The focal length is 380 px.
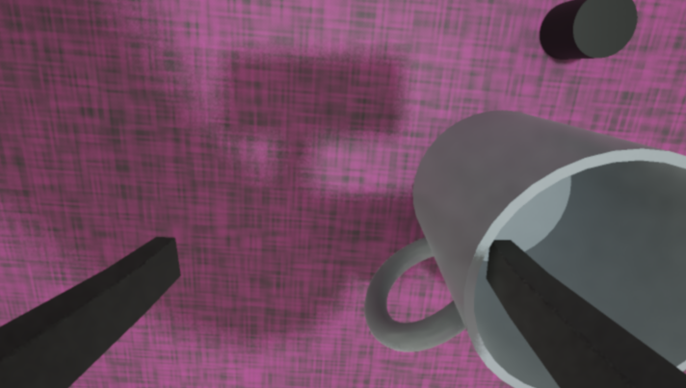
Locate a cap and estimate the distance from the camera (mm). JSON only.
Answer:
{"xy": [589, 26], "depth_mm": 146}

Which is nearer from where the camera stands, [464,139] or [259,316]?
[464,139]

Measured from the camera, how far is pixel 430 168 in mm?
174

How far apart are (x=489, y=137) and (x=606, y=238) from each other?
0.075m

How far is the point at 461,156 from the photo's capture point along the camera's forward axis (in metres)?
0.149

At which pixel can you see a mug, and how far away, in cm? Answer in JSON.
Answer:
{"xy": [581, 230], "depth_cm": 18.0}

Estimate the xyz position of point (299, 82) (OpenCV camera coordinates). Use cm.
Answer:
(-2.1, -5.4, 18.2)

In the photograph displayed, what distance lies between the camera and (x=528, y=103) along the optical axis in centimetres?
18.3

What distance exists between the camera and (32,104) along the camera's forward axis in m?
0.188

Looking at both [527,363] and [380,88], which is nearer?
[527,363]

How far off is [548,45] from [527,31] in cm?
1.2

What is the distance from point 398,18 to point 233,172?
0.361 ft

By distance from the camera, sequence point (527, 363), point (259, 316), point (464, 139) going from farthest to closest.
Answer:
point (259, 316)
point (464, 139)
point (527, 363)

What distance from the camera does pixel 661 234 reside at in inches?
5.32

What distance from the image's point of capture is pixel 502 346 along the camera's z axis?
135 millimetres

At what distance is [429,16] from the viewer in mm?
172

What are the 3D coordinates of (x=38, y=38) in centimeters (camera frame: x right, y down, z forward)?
(-14.0, -7.2, 17.9)

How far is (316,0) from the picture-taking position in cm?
17.1

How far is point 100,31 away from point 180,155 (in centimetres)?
6.5
